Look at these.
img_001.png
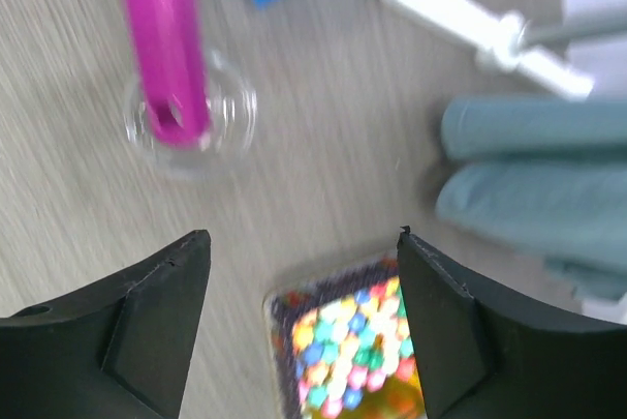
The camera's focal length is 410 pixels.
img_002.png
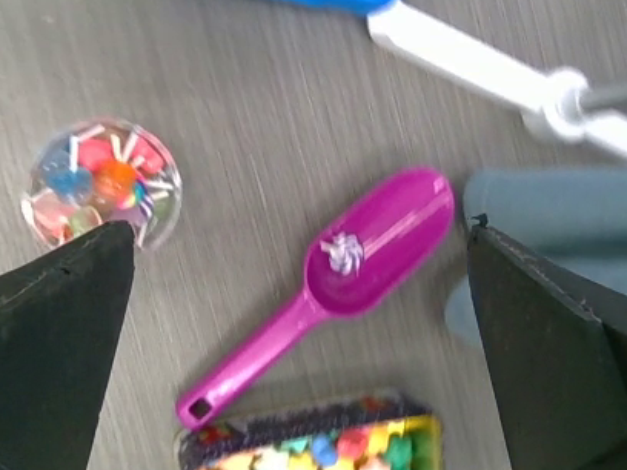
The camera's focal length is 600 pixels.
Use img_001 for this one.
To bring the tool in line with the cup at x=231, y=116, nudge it left.
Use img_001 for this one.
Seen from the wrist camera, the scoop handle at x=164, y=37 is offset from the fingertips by 5.1 centimeters to the left.
